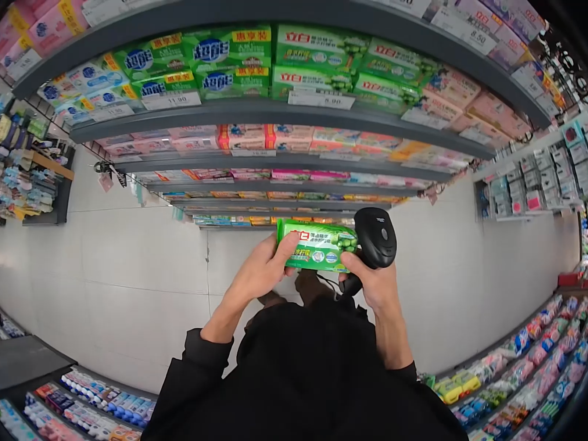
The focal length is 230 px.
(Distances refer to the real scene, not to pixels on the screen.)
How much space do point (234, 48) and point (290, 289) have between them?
130.9 centimetres

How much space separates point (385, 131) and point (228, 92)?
12.09 inches

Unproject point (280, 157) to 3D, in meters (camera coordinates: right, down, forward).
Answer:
(-0.032, -0.152, 0.531)

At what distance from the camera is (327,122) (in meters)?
0.40

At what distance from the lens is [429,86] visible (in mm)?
275

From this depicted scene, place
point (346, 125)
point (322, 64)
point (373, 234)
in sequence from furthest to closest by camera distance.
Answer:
point (346, 125)
point (373, 234)
point (322, 64)

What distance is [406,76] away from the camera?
9.90 inches

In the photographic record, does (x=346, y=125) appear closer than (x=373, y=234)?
No

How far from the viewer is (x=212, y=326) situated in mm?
319

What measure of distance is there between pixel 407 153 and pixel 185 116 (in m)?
0.50

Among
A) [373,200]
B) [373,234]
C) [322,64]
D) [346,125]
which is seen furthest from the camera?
[373,200]

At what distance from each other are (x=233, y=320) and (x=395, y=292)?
0.26 m

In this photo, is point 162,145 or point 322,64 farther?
point 162,145

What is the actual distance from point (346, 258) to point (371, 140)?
0.28m

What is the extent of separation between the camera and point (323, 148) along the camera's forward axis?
488 mm

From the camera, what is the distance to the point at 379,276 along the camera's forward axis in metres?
0.32

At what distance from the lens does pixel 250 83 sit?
27.8cm

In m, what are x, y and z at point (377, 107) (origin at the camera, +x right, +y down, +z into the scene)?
(0.143, -0.187, 0.326)

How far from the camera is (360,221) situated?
1.089ft

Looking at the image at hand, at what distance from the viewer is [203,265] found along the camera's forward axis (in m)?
1.42

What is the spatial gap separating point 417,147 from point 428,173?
199 mm

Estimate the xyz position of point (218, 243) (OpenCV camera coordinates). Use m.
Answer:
(-0.497, 0.152, 1.440)

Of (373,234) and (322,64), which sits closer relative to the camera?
(322,64)
